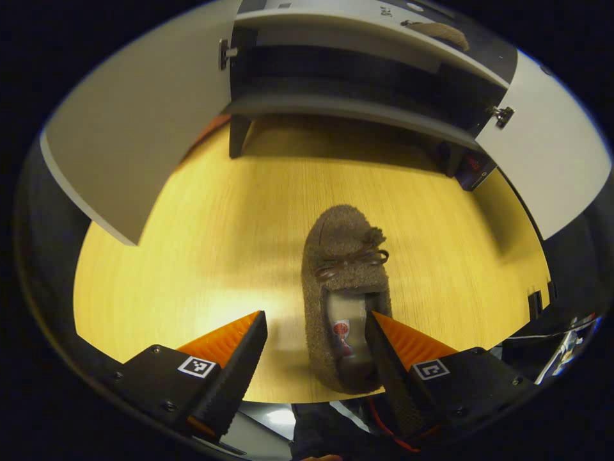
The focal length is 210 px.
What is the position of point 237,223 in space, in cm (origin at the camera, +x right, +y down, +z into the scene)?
(-9.2, -1.0, 26.0)

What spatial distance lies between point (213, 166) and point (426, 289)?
0.393 metres

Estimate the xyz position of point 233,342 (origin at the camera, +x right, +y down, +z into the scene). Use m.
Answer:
(-0.046, 0.076, 0.100)

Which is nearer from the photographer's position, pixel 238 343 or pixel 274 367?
pixel 238 343

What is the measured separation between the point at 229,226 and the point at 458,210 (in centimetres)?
40.6

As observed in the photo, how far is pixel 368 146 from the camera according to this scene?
38.0cm

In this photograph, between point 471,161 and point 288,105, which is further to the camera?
point 471,161

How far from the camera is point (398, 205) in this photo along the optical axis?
305 millimetres

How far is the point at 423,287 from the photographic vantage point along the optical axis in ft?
0.756

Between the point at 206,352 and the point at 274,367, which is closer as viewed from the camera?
the point at 206,352

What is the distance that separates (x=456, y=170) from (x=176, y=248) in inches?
22.31

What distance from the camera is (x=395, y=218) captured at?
0.949ft

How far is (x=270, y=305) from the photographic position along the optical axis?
20.9 cm

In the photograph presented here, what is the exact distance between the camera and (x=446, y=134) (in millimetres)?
252

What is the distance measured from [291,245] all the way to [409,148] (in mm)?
388

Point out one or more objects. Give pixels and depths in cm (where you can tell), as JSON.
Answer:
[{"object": "brown fuzzy shoe", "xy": [344, 269]}, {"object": "yellow wooden floor", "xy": [197, 243], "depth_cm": 23.8}]

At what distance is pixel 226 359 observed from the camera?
0.082m

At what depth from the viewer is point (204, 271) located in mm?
220
